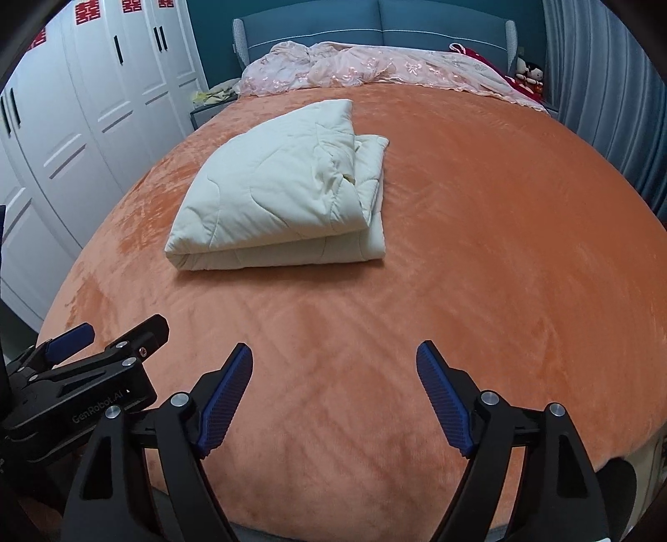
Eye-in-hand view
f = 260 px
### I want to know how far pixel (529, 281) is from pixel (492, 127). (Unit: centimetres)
60.6 centimetres

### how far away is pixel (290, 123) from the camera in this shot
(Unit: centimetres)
27.6 centimetres

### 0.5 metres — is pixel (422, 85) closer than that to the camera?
no

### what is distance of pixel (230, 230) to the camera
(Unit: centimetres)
24.3 centimetres

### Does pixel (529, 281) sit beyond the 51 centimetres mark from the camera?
no

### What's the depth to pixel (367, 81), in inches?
38.5 inches

